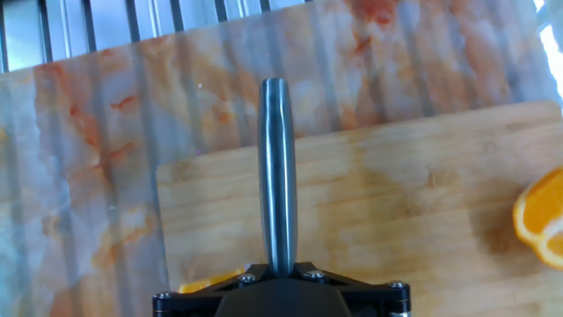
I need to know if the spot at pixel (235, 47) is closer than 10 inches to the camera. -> No.
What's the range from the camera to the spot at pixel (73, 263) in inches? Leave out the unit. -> 12.9
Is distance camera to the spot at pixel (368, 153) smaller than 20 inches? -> Yes.
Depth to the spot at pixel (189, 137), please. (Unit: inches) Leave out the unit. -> 13.5
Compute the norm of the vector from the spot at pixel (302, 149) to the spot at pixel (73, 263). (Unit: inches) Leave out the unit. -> 8.3
